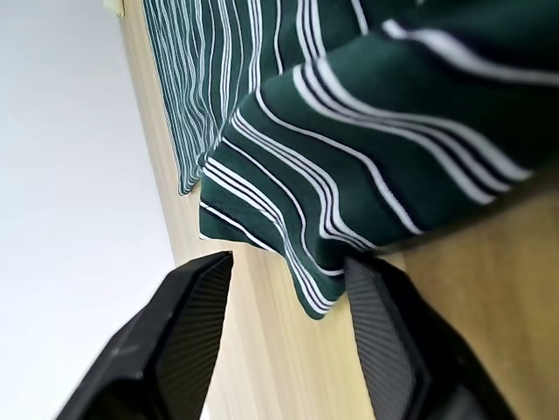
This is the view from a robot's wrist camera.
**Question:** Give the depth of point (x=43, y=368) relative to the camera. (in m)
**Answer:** 0.518

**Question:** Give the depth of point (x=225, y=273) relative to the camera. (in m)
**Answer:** 0.092

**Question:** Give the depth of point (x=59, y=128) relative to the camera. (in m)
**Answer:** 0.584

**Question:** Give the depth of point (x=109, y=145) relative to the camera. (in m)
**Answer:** 0.626

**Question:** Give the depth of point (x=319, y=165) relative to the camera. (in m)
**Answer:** 0.096

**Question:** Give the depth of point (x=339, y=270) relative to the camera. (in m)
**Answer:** 0.106

